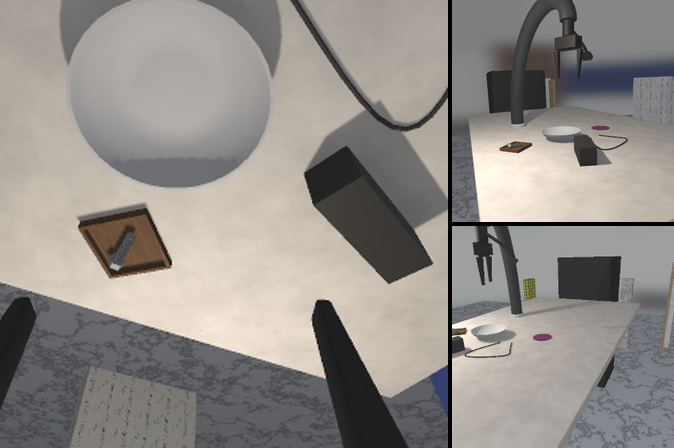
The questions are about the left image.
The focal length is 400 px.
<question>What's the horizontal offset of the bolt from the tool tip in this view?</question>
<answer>The left/right displacement of the bolt relative to the tool tip is 90 millimetres to the left.</answer>
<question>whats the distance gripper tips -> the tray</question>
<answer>The straight-line distance between the gripper tips and the tray is 352 millimetres.</answer>
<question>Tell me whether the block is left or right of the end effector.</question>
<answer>To reach the block, the hand has to go right.</answer>
